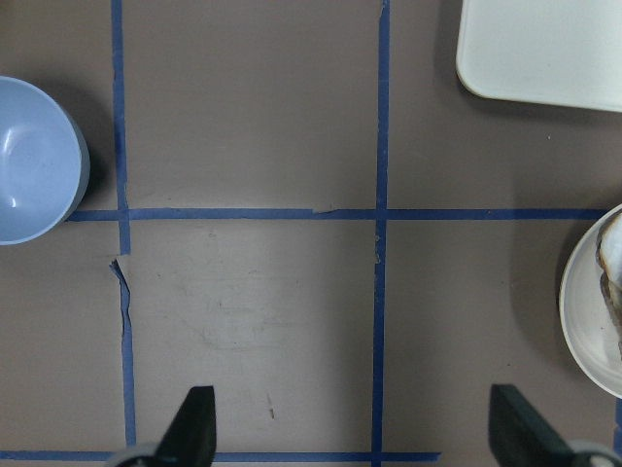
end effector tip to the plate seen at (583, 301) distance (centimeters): 35.6
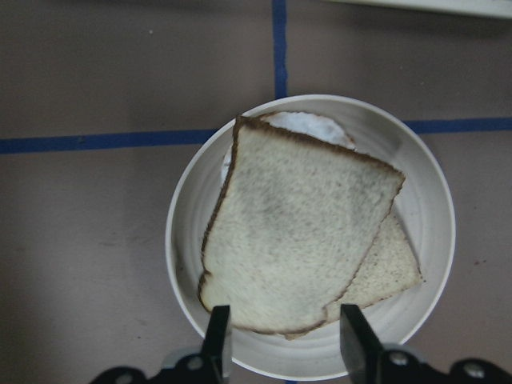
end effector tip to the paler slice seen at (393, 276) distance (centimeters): 13.3
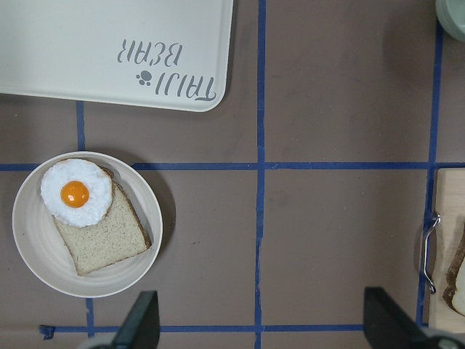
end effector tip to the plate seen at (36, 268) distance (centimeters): 41.0
